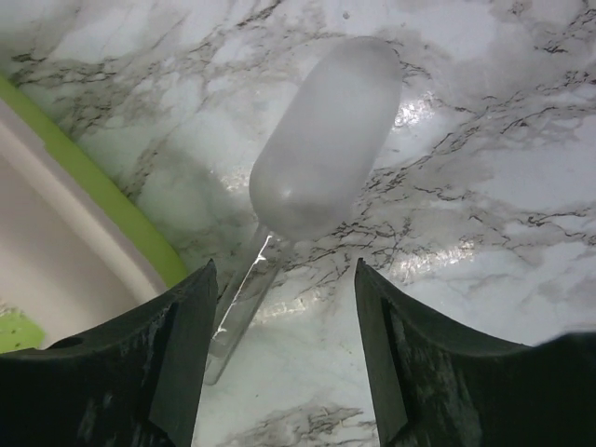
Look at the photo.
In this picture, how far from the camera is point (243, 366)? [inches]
Roughly 10.2 in.
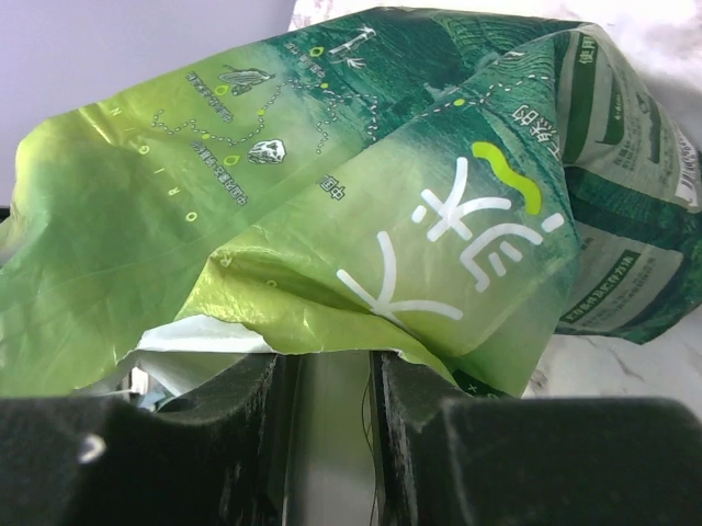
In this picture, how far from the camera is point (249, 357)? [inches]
Roughly 4.1 in.
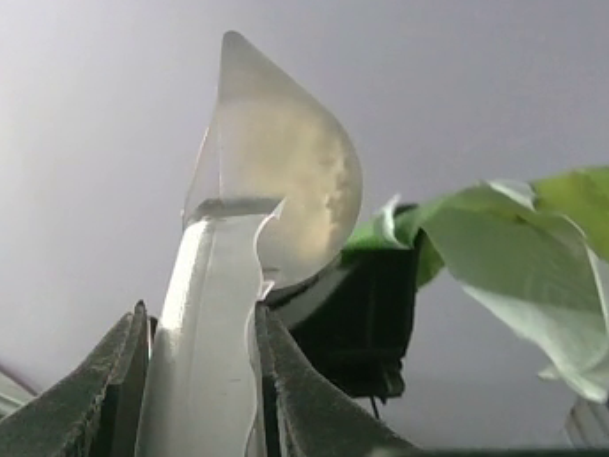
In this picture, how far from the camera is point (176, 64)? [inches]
Roughly 31.9 in.
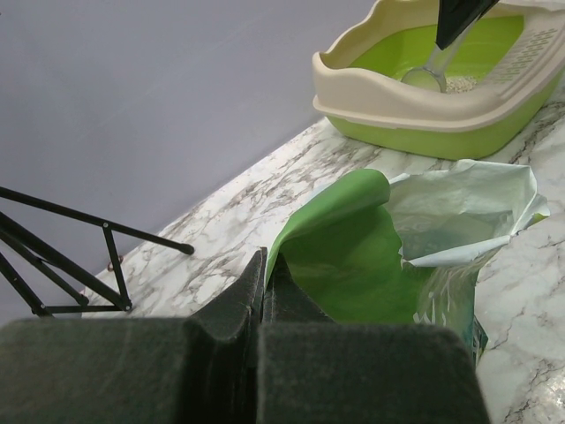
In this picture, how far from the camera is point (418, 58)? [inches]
Roughly 27.6 in.
